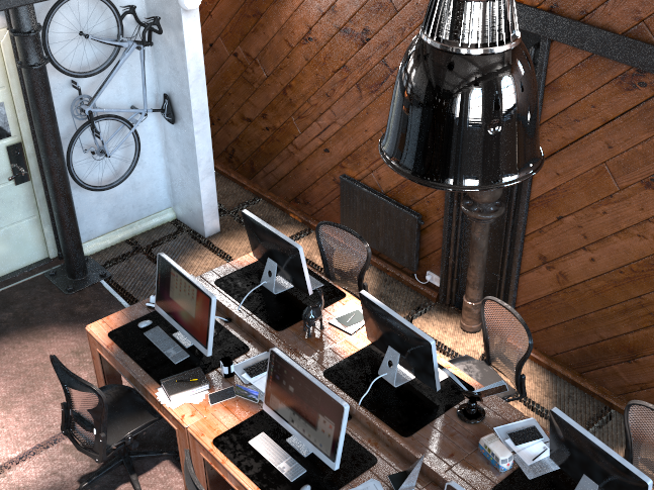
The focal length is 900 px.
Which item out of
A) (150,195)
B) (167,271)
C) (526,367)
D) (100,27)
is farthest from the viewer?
(150,195)

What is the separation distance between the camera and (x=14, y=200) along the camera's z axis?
827 cm

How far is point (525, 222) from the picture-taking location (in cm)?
694

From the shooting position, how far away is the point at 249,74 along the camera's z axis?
9.07 meters

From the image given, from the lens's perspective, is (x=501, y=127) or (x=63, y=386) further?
(x=63, y=386)

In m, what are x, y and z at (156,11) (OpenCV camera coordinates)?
(-1.50, -2.06, 8.08)

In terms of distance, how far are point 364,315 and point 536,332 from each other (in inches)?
73.9

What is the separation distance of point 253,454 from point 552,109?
3161 mm

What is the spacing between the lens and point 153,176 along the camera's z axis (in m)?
9.00

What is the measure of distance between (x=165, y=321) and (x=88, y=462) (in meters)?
1.14

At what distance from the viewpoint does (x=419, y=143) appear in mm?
2268

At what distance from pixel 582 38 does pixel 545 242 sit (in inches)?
66.3

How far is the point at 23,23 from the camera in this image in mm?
7098

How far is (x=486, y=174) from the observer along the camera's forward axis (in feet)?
7.41

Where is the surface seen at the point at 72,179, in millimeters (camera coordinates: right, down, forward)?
(-2325, -599, 8397)

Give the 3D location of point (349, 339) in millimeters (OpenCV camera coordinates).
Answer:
(164, 693, 6523)

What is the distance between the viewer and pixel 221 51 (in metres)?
9.27

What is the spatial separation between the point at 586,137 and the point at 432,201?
5.89 feet

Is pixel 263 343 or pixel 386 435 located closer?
pixel 386 435

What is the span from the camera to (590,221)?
645 centimetres

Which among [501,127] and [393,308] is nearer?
[501,127]

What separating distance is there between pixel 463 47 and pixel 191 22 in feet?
20.0

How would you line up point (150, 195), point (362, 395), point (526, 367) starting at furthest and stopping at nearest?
point (150, 195) → point (526, 367) → point (362, 395)
